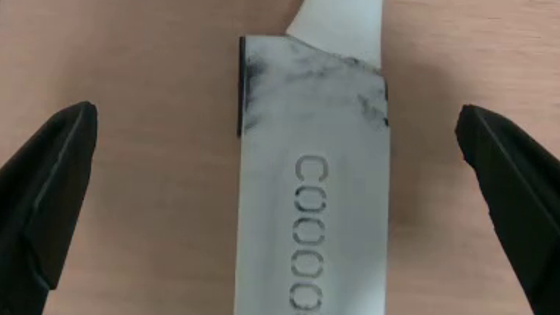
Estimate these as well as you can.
<question>How far into the scene is the point at (x=463, y=171), counting from the camera in m? Number only.</question>
<answer>0.16</answer>
<question>Is the point at (x=262, y=105) set back farther from the camera than the point at (x=399, y=56)?</question>
<answer>no</answer>
<question>From this vantage point, how far off is the point at (x=272, y=122) in m? Number only.</question>
<answer>0.14</answer>
<question>distance camera the point at (x=490, y=58)
Measure in m. Number only.</question>
<answer>0.17</answer>
<question>What is the true 3D distance from the point at (x=399, y=56) to the point at (x=490, y=58) in m? Number only.</question>
<answer>0.03</answer>
<question>The point at (x=165, y=240) — depth in m? Number only.</question>
<answer>0.15</answer>
<question>Please estimate how far the point at (x=463, y=171) lies from the point at (x=272, y=122). Measure in m. Number only.</question>
<answer>0.07</answer>
